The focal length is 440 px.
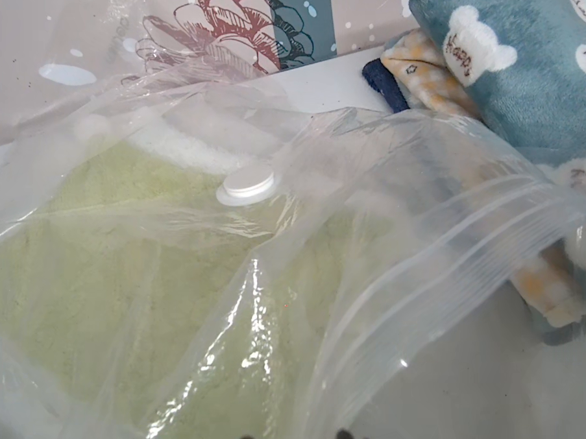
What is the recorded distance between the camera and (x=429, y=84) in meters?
0.44

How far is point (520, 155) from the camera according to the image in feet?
1.06

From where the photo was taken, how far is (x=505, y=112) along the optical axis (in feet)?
1.11

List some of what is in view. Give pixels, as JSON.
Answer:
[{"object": "pale green blanket", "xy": [88, 254]}]

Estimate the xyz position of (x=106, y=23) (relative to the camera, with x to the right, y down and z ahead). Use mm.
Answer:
(-234, -231, 539)

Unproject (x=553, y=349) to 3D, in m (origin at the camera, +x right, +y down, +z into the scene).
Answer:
(0.200, 0.093, 0.341)

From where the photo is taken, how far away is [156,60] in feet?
1.92

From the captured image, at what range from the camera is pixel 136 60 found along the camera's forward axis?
0.58m

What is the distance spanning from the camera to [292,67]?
2.109ft

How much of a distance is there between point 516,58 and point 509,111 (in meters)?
0.04

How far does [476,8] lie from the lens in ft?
1.23

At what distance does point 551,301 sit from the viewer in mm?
305

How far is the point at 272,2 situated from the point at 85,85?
0.27 m
